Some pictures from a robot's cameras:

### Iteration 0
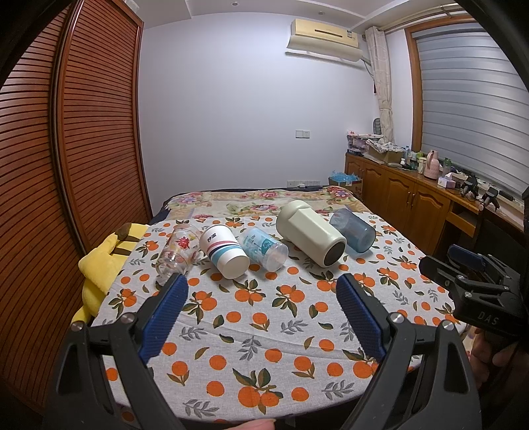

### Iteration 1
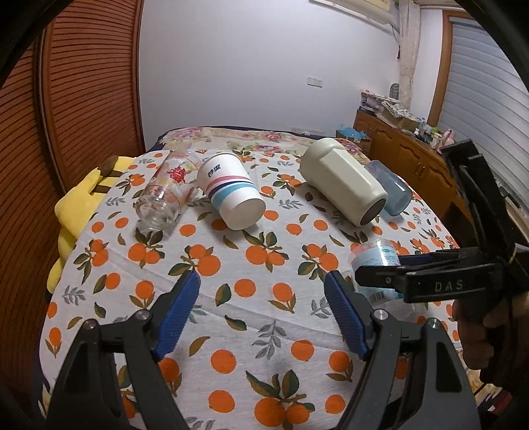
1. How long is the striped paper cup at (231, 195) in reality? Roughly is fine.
10 cm
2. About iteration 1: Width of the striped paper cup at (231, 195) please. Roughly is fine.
5 cm
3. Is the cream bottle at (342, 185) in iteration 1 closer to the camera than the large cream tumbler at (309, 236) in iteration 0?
yes
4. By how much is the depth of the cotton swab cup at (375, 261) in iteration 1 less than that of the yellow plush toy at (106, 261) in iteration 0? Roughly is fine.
28 cm
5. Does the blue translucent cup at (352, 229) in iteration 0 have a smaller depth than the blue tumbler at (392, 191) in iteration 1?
no
